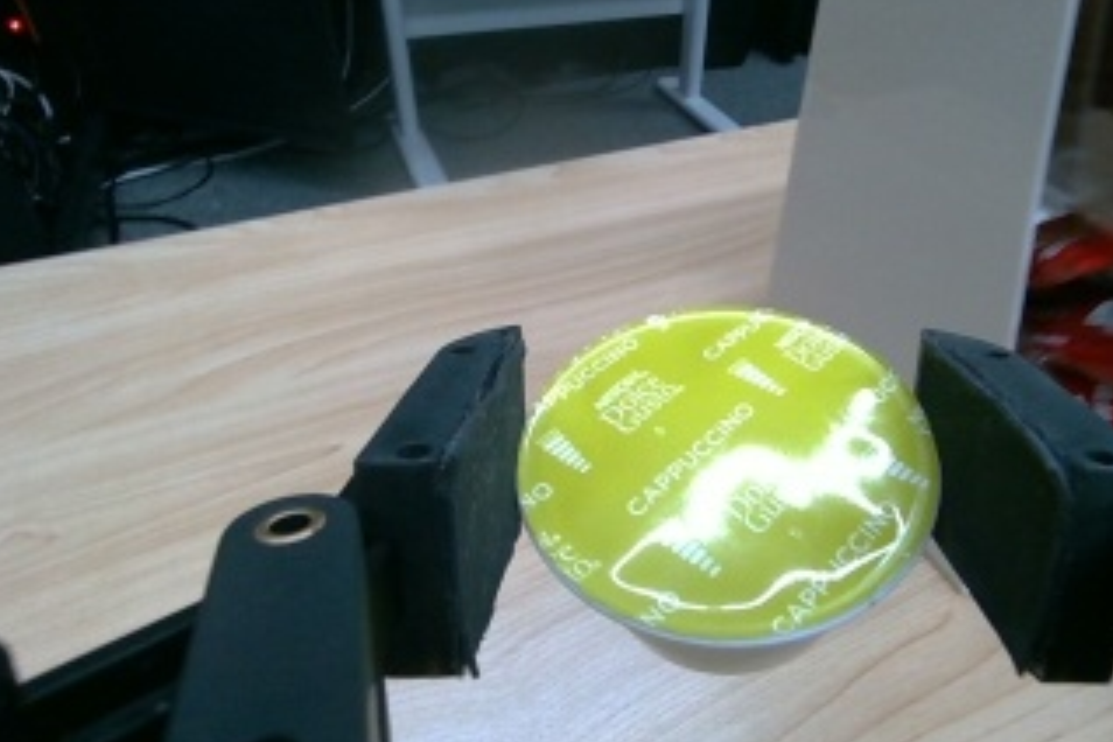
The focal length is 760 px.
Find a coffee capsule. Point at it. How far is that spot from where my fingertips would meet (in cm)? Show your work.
Where the fingertips would meet: at (709, 394), depth ≈ 11.4 cm
Coffee capsule: at (733, 470), depth ≈ 8.5 cm
Forward = object depth - fingertip depth = 8.5 - 11.4 = -2.9 cm
Right of the fingertips ≈ 0.0 cm
Down from the fingertips ≈ 0.7 cm
Distance = sqrt(forward^2 + right^2 + down^2) = sqrt((-2.9)^2 + 0.0^2 + 0.7^2) = 3.0 cm
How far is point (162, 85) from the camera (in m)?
1.455
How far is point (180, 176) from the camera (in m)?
1.590
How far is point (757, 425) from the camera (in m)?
0.089
